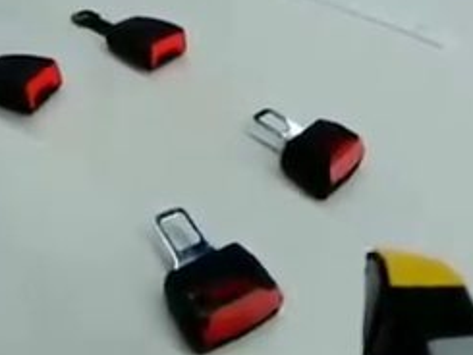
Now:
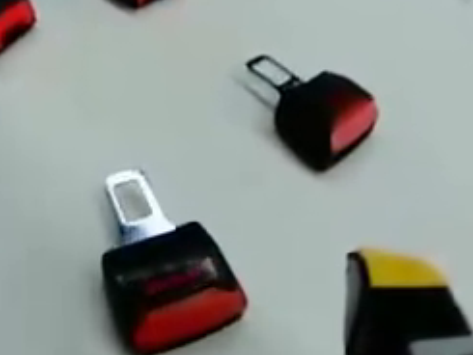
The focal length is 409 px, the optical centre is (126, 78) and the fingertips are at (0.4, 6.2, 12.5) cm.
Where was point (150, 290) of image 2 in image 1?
[209, 298]
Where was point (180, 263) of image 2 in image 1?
[228, 275]
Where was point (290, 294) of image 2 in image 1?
[314, 296]
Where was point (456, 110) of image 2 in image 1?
[430, 142]
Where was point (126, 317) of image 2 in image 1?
[190, 322]
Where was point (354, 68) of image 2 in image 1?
[341, 114]
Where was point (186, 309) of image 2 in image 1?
[237, 310]
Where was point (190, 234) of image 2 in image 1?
[232, 252]
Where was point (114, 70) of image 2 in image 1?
[139, 125]
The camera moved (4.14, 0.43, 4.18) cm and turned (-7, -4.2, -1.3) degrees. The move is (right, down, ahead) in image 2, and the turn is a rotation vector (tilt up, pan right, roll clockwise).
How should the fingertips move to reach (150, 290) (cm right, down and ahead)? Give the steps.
Match in image 1: (209, 298)
Lens distortion: too large to triangulate
Depth by eye ≈ 13.7 cm
Right of the camera ≈ 0.9 cm
Down from the camera ≈ 7.9 cm
From the fingertips = (right, down, depth) - fingertips = (0.9, 7.9, 13.7) - (0.4, 6.2, 12.5) = (0.5, 1.7, 1.2) cm
Would closing now pinch that exact spot? maybe
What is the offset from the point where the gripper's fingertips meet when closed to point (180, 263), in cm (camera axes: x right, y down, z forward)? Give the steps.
Match in image 1: (228, 275)
Lens distortion: too large to triangulate
Depth by eye ≈ 14.5 cm
Right of the camera ≈ 2.1 cm
Down from the camera ≈ 7.1 cm
From the fingertips = (right, down, depth) - fingertips = (2.1, 7.1, 14.5) - (0.4, 6.2, 12.5) = (1.7, 0.9, 2.0) cm
Would closing now pinch that exact spot? no
